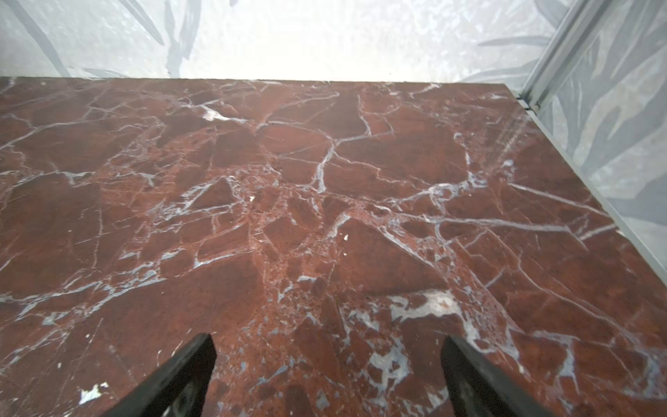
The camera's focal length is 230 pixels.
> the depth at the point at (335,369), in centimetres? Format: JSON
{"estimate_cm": 15.3}
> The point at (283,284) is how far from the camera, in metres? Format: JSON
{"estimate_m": 0.187}
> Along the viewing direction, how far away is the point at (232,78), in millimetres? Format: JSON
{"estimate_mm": 409}
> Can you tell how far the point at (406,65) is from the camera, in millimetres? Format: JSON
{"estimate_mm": 382}
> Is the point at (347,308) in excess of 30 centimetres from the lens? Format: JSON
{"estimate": false}
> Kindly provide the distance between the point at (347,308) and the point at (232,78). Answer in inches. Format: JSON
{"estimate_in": 16.0}
